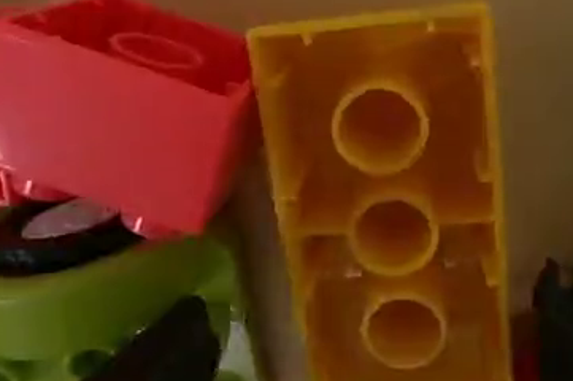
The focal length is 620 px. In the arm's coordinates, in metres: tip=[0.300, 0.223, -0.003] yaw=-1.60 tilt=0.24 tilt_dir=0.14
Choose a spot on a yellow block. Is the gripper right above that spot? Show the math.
Yellow block: at (399, 221)
Spot straight below the gripper: (375, 326)
Gap right in the picture ≈ 0.004 m
Gap up in the picture ≈ 0.016 m
Picture right, in the arm's axes = (cos(yaw), sin(yaw)) = (cos(-1.60), sin(-1.60)) = (-0.029, -1.000)
Picture up, in the arm's axes = (-sin(yaw), cos(yaw)) = (1.000, -0.029)
Move = gap right · picture right + gap up · picture up = 0.004 · (-0.029, -1.000) + 0.016 · (1.000, -0.029) = (0.016, -0.004) m
Goal = tip + move = (0.300, 0.223) + (0.016, -0.004) = (0.316, 0.219) m
Distance to move = √(0.016² + (-0.004)²) = 0.016 m
Lined up (within 0.02 m)? 0.016 < 0.02, so yes
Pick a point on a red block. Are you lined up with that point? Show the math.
Red block: at (115, 111)
Spot straight below the gripper: (375, 326)
Gap right in the picture ≈ -0.032 m
Gap up in the picture ≈ 0.036 m
Picture right, in the arm's axes = (cos(yaw), sin(yaw)) = (cos(-1.60), sin(-1.60)) = (-0.029, -1.000)
Picture up, in the arm's axes = (-sin(yaw), cos(yaw)) = (1.000, -0.029)
Move = gap right · picture right + gap up · picture up = -0.032 · (-0.029, -1.000) + 0.036 · (1.000, -0.029) = (0.037, 0.031) m
Goal = tip + move = (0.300, 0.223) + (0.037, 0.031) = (0.337, 0.254) m
Distance to move = √(0.037² + 0.031²) = 0.048 m
Lined up (within 0.02 m)? 0.048 ≥ 0.02, so no
